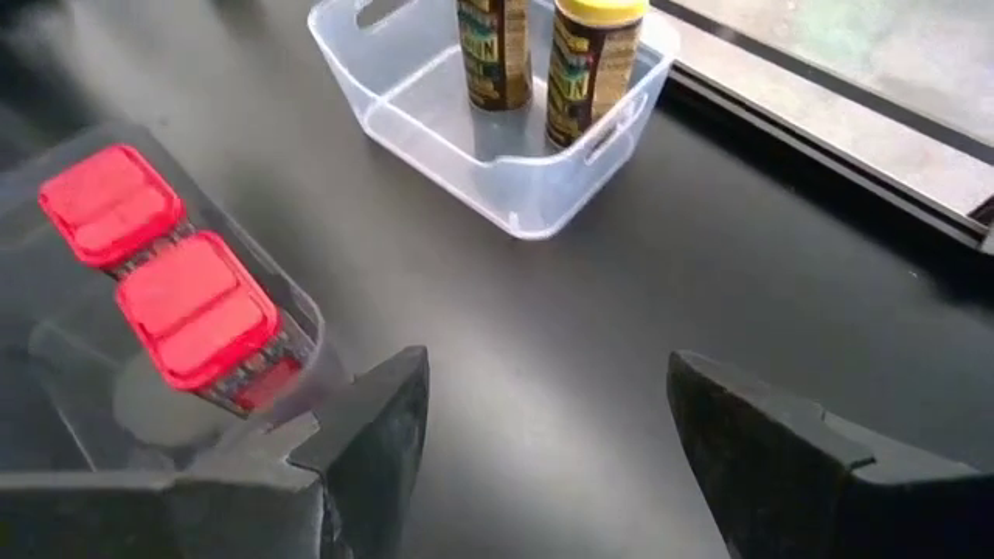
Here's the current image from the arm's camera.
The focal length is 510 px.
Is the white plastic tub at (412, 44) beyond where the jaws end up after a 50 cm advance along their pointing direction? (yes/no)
no
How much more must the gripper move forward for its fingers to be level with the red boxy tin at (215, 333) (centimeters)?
8.4 cm
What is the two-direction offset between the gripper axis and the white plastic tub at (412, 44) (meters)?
0.079 m to the left; 0.091 m up
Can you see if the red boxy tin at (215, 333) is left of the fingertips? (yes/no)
yes
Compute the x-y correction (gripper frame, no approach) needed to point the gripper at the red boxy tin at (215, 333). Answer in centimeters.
12.5 cm to the left; 3.4 cm down
